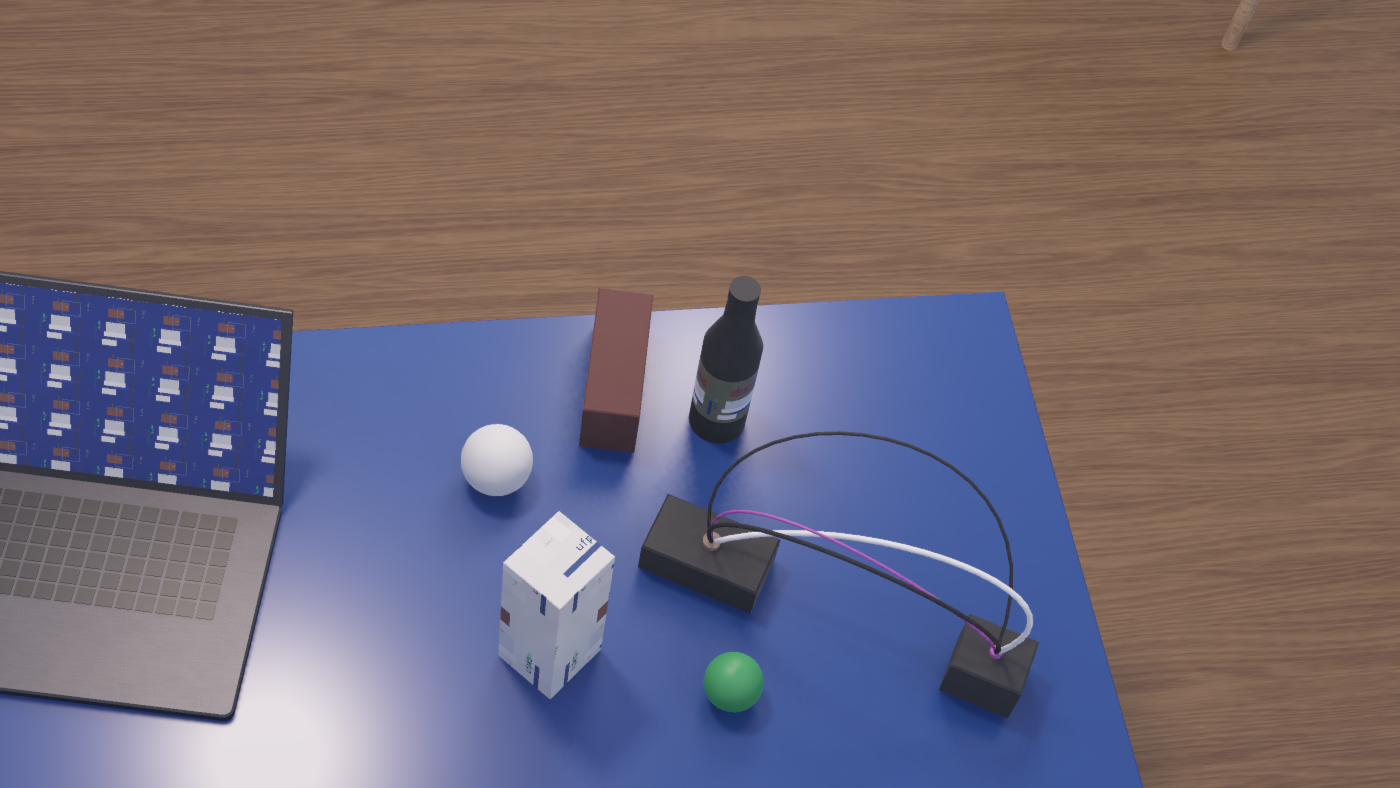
Question: please estimate depth for the bottle at (728,367)
A: 4.17 m
B: 0.89 m
C: 9.01 m
D: 1.93 m
Answer: D: 1.93 m

Question: depth from camera for the ball at (496,460)
A: 1.92 m
B: 4.15 m
Answer: A: 1.92 m

Question: How far from the camera would you say point (991,2) is?
A: 3.44 m
B: 5.87 m
C: 10.01 m
Answer: A: 3.44 m

Question: Are the camera and point (890,356) separated by more than 3 m?
A: Yes
B: No
Answer: B: No

Question: Estimate depth: the box at (554,604).
A: 7.67 m
B: 3.62 m
C: 0.81 m
D: 1.71 m
Answer: D: 1.71 m

